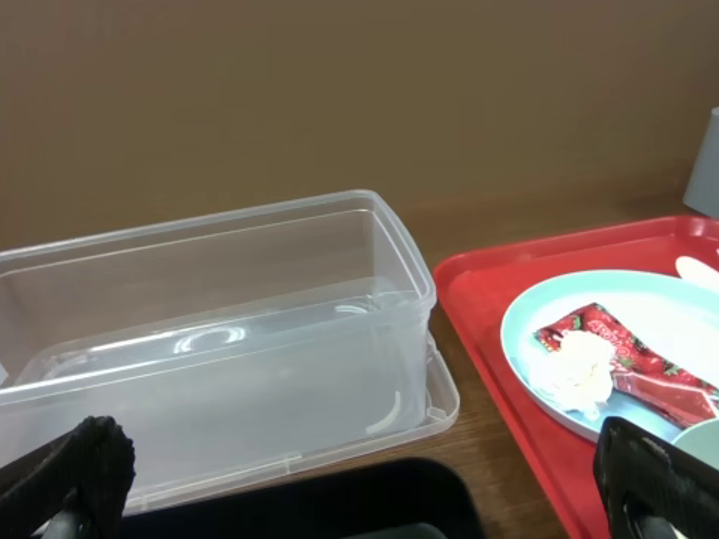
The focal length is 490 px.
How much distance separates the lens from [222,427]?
0.266 meters

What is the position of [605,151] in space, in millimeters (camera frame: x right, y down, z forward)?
(326, -156, 638)

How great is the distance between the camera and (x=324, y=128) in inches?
22.15

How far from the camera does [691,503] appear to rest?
2.64 inches

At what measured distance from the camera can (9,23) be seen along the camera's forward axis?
465mm

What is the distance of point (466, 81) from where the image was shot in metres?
0.565

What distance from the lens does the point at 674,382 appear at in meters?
0.296

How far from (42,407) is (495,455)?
0.242 meters

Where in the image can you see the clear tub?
(168, 360)

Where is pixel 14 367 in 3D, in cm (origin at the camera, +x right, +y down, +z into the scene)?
(-26.8, 7.6, 37.5)

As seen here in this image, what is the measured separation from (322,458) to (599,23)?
0.570 meters

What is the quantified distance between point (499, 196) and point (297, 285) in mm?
314

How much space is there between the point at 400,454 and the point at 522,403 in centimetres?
8.8

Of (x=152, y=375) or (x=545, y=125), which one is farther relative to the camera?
(x=545, y=125)

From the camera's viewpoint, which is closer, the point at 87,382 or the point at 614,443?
the point at 614,443

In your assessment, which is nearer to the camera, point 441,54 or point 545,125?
point 441,54

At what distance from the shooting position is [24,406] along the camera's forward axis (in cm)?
22.8

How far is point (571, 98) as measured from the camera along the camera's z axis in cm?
59.6
